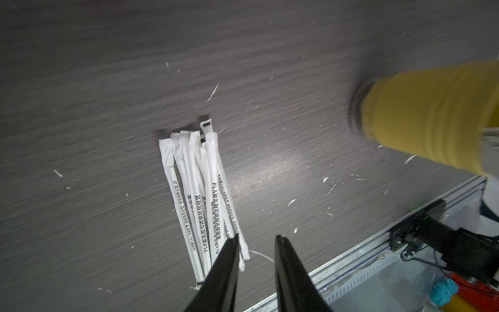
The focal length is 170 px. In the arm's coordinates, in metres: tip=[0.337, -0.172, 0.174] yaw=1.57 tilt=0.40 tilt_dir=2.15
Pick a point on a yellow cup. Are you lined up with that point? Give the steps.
Yellow cup: at (425, 112)
Where the gripper would land: (217, 162)
Offset right in the image: about 0.234 m
Offset up in the image: about 0.060 m
Image right, in the arm's axes = (cos(yaw), sin(yaw)) = (cos(1.57), sin(1.57)) = (0.001, 1.000)
Image up, in the arm's axes = (-sin(yaw), cos(yaw)) = (-1.000, 0.001)
Move = offset right * image right + offset up * image up = 0.234 * (0.001, 1.000) + 0.060 * (-1.000, 0.001) = (-0.060, 0.234) m
Target = tip + move = (0.337, -0.172) + (-0.060, 0.234) = (0.277, 0.062) m
Distance to move = sqrt((-0.060)^2 + 0.234^2) = 0.242 m
Lined up (within 0.02 m)? 0.242 >= 0.02, so no
